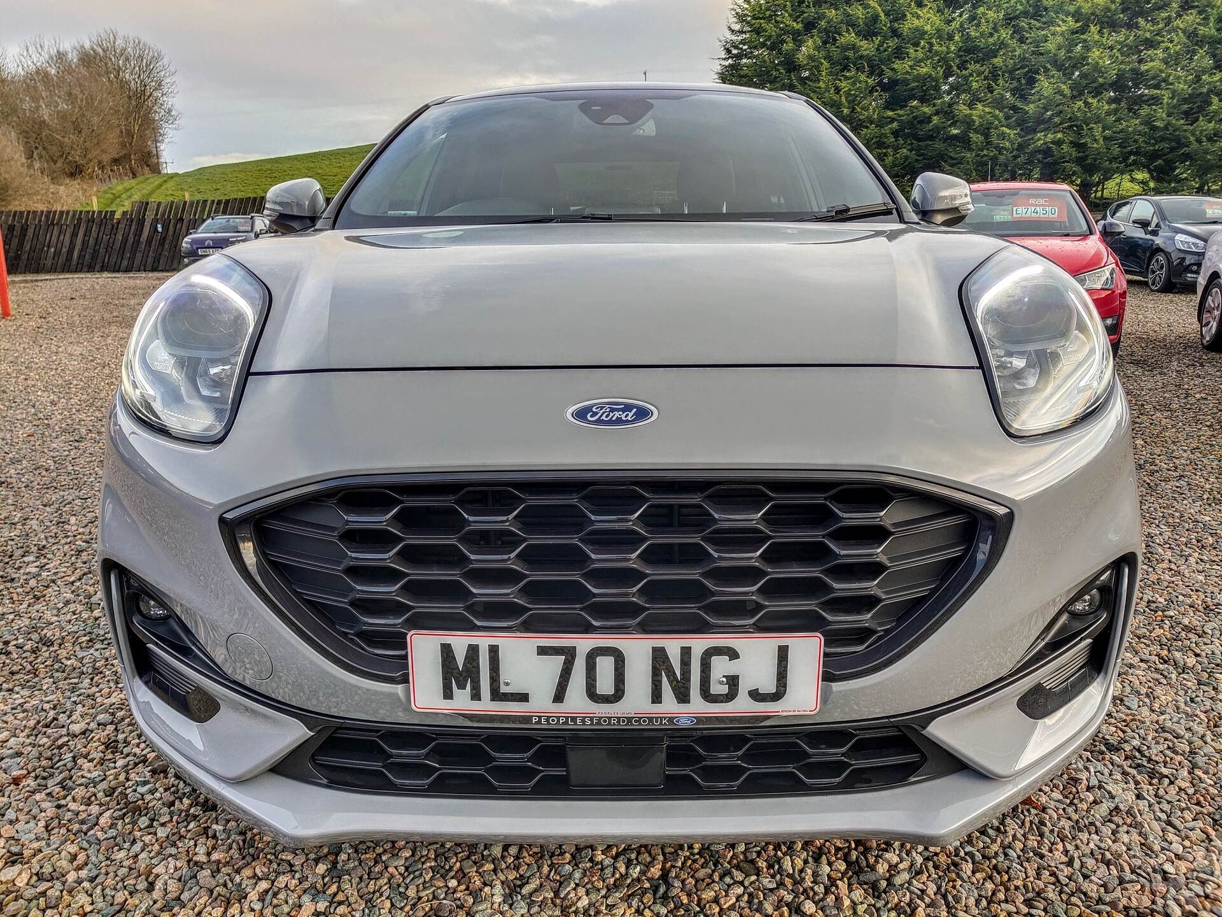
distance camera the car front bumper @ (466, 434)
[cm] 169.6 centimetres.
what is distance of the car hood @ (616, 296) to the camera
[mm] I'd estimate 1931 millimetres.
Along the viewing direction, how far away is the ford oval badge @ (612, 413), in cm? That's 172.0 centimetres.
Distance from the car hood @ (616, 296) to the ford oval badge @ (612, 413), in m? 0.282 metres
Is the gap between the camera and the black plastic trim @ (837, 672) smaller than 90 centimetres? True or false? False.
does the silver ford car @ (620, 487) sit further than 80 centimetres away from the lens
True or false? True.
